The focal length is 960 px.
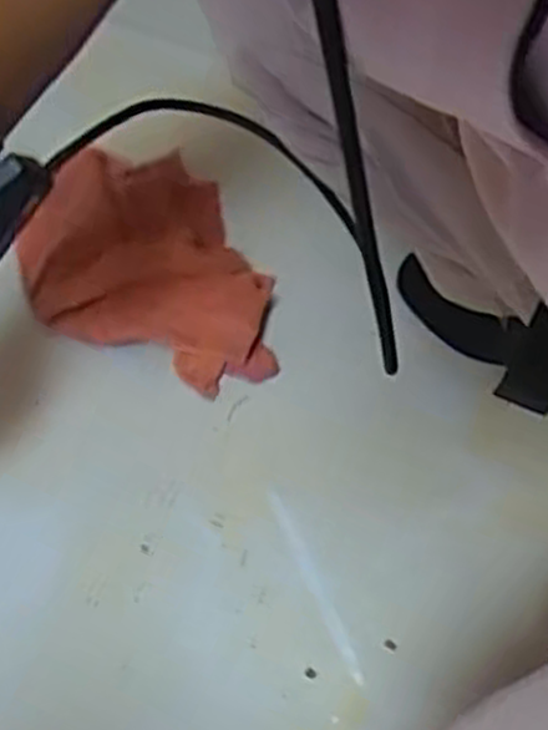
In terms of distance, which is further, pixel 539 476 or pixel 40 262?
pixel 40 262

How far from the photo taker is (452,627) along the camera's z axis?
1.976 feet

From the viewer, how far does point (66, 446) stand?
69.0cm

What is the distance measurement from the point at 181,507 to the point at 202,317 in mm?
135

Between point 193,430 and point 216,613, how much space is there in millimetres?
134

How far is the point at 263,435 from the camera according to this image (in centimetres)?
67.2

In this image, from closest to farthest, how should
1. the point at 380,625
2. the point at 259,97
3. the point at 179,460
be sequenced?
1. the point at 259,97
2. the point at 380,625
3. the point at 179,460

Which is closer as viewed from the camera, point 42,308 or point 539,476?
point 539,476

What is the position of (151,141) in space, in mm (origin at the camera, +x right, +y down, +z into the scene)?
(-92, -168, 769)

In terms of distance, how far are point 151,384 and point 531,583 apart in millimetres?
304

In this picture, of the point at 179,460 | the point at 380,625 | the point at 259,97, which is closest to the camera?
the point at 259,97

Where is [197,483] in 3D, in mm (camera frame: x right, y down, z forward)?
(-52, 82, 662)

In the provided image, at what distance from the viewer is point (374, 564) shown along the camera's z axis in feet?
2.05

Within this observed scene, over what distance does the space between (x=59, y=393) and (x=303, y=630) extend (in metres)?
0.25

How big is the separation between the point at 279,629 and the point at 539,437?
8.54 inches

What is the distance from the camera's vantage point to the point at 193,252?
72.0 cm

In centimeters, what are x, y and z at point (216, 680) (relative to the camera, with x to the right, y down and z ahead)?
(-3.7, 19.7, 59.1)

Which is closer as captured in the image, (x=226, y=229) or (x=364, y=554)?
(x=364, y=554)

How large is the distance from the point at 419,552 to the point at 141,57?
1.400 feet

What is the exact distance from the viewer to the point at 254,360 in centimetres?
68.6

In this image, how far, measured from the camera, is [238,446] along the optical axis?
0.67m

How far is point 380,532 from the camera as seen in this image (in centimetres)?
63.6

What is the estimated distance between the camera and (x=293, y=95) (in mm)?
392
